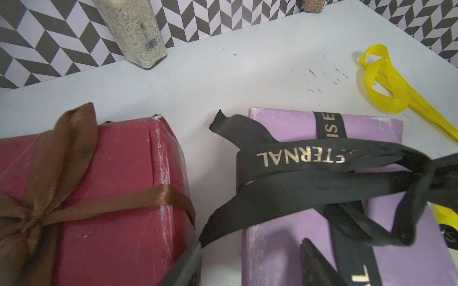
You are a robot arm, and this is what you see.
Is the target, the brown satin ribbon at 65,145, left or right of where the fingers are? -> Left.
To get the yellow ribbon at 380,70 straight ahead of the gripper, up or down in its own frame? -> Up.
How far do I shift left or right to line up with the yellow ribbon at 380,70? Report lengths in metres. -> Right: 0.262 m.
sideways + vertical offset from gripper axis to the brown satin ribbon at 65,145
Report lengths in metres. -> Left: 0.108 m, up: 0.046 m.
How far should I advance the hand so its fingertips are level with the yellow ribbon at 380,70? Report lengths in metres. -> 0.267 m.
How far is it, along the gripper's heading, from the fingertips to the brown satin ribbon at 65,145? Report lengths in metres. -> 0.028 m.
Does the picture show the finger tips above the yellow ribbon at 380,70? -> No.
